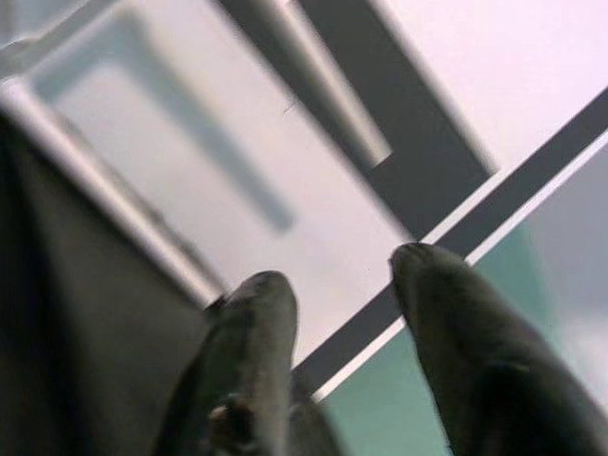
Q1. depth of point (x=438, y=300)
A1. The camera is 7.3 centimeters from point (x=438, y=300).

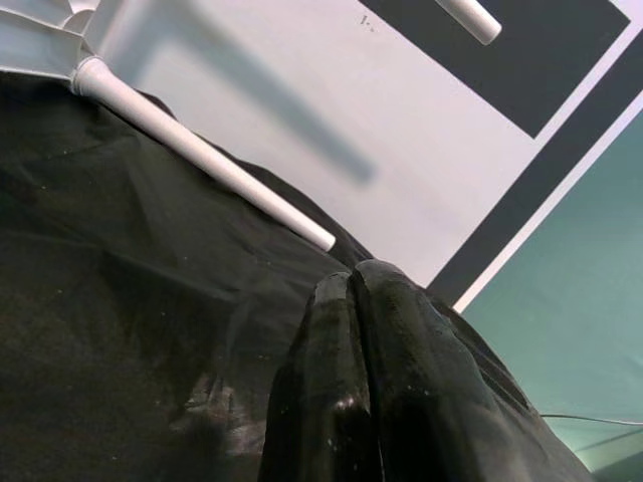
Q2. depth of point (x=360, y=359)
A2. The camera is 6.5 centimeters from point (x=360, y=359).

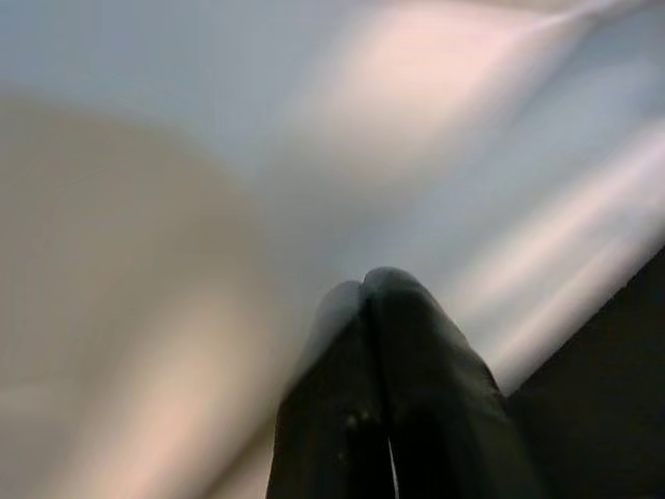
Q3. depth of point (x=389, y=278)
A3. The camera is 8.3 centimeters from point (x=389, y=278).

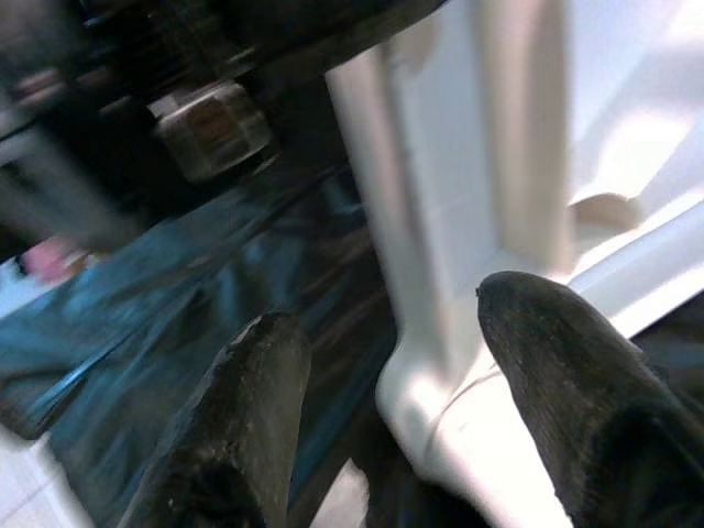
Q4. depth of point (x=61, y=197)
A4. The camera is 9.9 centimeters from point (x=61, y=197).

